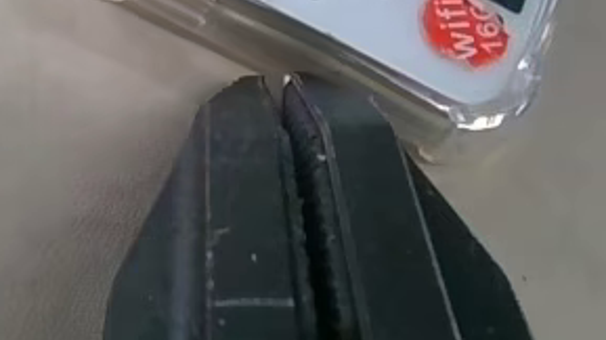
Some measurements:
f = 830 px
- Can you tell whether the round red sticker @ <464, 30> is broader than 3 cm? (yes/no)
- no
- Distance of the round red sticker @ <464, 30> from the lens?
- The camera is 107 mm from the round red sticker @ <464, 30>.
